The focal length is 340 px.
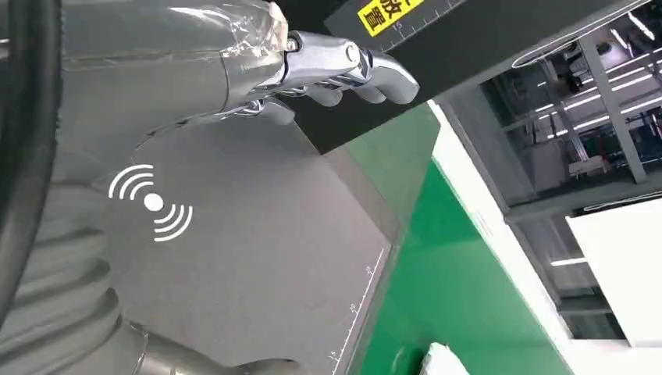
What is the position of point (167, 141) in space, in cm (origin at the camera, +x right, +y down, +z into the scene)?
(-13.2, -3.8, 25.9)

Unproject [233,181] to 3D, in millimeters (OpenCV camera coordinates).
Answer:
(-91, -7, 294)

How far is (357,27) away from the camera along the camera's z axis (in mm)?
281

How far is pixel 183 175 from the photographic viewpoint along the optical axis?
26.0cm

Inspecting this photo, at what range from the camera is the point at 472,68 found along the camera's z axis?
0.265 meters

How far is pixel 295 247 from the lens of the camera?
32.3cm

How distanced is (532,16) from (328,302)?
0.962 feet

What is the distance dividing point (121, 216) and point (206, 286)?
0.076 m

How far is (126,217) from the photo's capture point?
220 millimetres

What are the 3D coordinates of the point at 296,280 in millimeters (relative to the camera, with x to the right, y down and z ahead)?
(-38, 85, 313)

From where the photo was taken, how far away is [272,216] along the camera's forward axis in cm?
31.4

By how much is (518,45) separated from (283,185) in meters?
0.232

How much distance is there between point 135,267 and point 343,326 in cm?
20.5

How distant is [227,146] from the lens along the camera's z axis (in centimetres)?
30.0

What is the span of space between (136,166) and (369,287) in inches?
10.36

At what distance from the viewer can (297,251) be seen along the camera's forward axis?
0.323 meters

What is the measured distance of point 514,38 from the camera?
241mm

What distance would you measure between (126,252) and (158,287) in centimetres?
3.1
